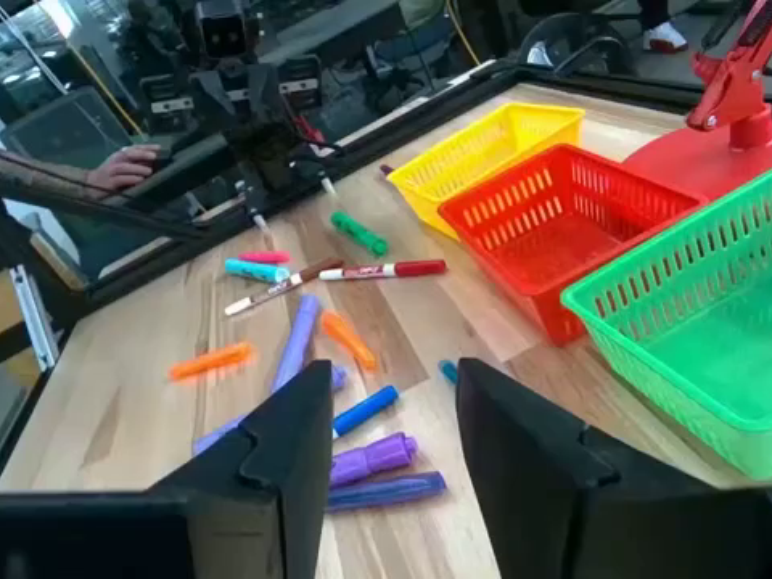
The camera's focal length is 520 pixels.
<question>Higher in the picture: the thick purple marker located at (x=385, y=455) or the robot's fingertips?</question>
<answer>The robot's fingertips are higher in the picture.</answer>
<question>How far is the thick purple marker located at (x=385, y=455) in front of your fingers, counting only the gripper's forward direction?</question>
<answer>146 mm or so.</answer>
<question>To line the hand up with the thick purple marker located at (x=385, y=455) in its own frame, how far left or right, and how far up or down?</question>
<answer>You'd move 8 mm right and 137 mm down.</answer>
